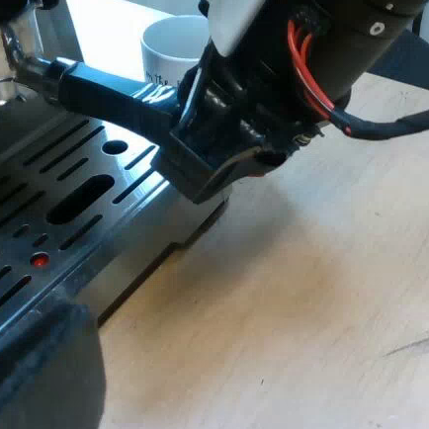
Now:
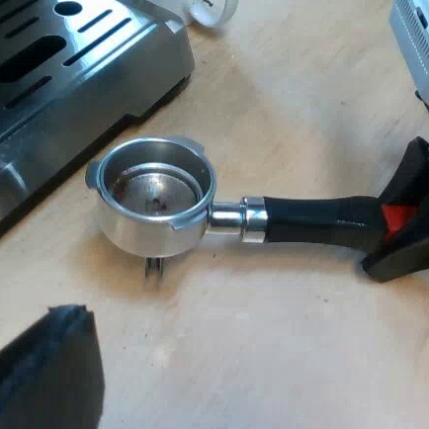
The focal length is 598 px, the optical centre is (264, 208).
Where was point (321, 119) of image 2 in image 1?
[357, 231]
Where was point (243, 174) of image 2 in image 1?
[285, 293]
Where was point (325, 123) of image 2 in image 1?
[361, 235]
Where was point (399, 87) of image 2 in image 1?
out of view
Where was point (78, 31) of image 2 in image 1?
[125, 168]
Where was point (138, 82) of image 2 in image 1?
[181, 212]
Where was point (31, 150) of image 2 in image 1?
[84, 290]
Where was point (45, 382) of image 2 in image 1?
on the gripper
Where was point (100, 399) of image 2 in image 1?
on the gripper
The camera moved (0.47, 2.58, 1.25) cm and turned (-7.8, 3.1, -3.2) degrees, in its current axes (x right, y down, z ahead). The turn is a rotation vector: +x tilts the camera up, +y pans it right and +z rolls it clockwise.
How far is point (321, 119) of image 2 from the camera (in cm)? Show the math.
Same point in image 1: (357, 231)
Lens distortion: small
With the camera's turn undone = (357, 231) rotated by (7.8, -3.1, 3.2) degrees = (325, 154)
Shift in y = 154 - 119 = 35 px
Pixels from centre = 154 - 208 = -54 px
Depth = (focal length · move down - pixels from centre · move ahead) / shift = (598 · 2.58 - (-54) · 1.25) / 35 = (1542.84 - (-67.5)) / 35 = 1610.34 / 35 = 46.0 cm
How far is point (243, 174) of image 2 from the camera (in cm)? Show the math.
Same point in image 1: (285, 293)
Lens distortion: small
With the camera's turn undone = (285, 293) rotated by (7.8, -3.1, 3.2) degrees = (250, 211)
Shift in y = 211 - 174 = 37 px
Pixels from centre = 211 - 208 = 3 px
Depth = (focal length · move down - pixels from centre · move ahead) / shift = (598 · 2.58 - 3 · 1.25) / 37 = (1542.84 - 3.75) / 37 = 1539.09 / 37 = 41.6 cm
